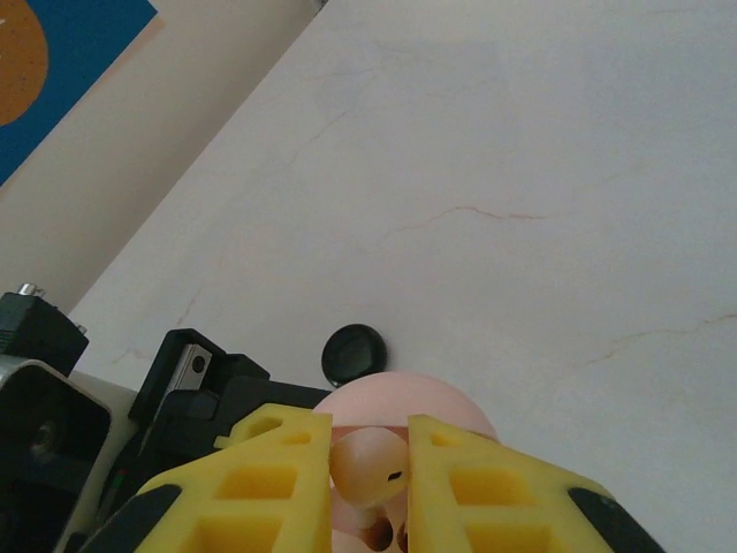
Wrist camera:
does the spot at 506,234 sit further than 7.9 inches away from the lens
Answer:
yep
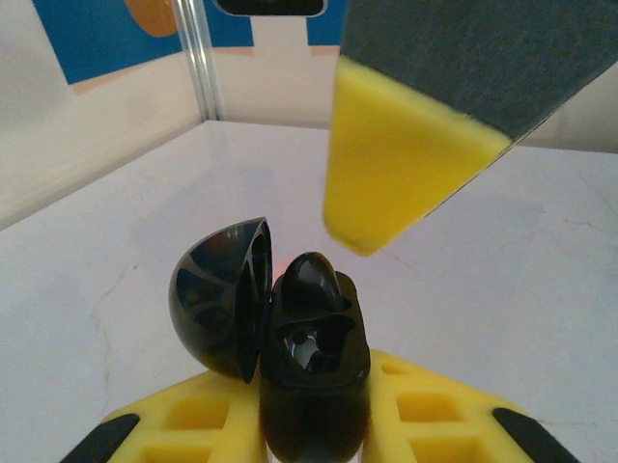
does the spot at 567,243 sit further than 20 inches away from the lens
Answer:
nope
